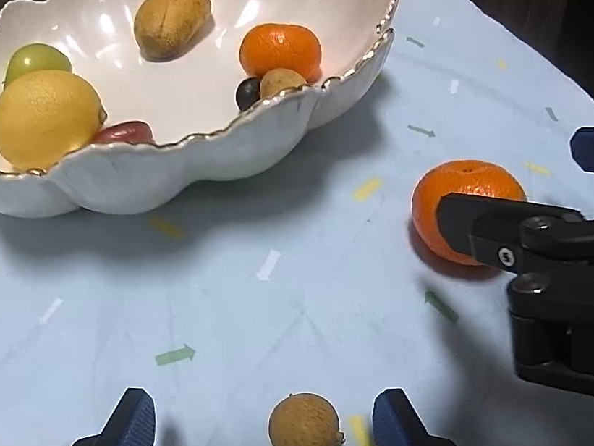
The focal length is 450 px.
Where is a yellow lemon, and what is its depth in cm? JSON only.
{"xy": [49, 112], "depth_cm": 18.6}
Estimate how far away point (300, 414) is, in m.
0.129
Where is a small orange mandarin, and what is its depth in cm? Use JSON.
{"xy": [475, 177], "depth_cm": 15.1}
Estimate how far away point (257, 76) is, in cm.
22.0
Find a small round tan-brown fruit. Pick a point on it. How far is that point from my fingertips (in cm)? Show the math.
Where the fingertips would meet: pixel (262, 398), depth ≈ 13.1 cm
Small round tan-brown fruit: pixel (306, 436), depth ≈ 12.5 cm
Ahead = object depth − fingertip depth = 12.5 − 13.1 = -0.6 cm
Right of the fingertips ≈ 1.3 cm
Down from the fingertips ≈ 1.0 cm
Straight-line distance = √(ahead² + right² + down²) = √((-0.6)² + 1.3² + 1.0²) = 1.7 cm
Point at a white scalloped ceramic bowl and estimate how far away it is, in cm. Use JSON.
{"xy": [205, 138], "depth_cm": 14.0}
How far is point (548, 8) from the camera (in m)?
0.528
